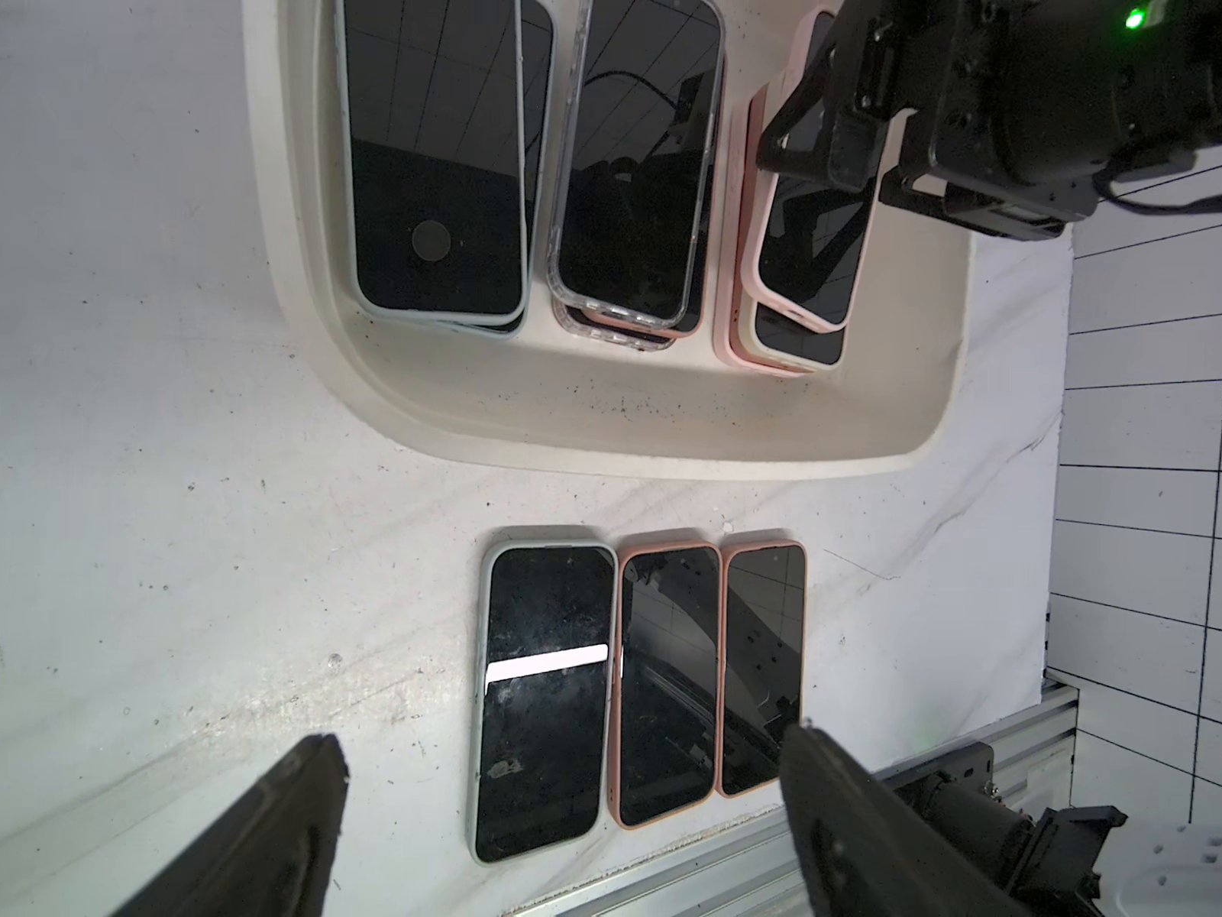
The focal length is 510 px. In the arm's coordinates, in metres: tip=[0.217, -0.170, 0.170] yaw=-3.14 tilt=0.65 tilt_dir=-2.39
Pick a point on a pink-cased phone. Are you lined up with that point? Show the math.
Pink-cased phone: pixel (780, 542)
Going straight down, the gripper lands at: (377, 564)
Error right in the image: about 0.254 m
Error up in the image: about -0.012 m (measured in the arm's xy plane; from this camera angle, the point appears above the landing spot)
Image right, in the arm's axes = (cos(yaw), sin(yaw)) = (cos(-3.14), sin(-3.14)) = (-1.000, -0.002)
Image up, in the arm's axes = (-sin(yaw), cos(yaw)) = (0.002, -1.000)
Move = error right * image right + error up * image up = 0.254 * (-1.000, -0.002) + (-0.012) * (0.002, -1.000) = (-0.254, 0.011) m
Goal = tip + move = (0.217, -0.170) + (-0.254, 0.011) = (-0.037, -0.159) m
Distance to move = sqrt((-0.254)^2 + 0.011^2) = 0.254 m
Lined up (within 0.02 m)? 0.254 >= 0.02, so no
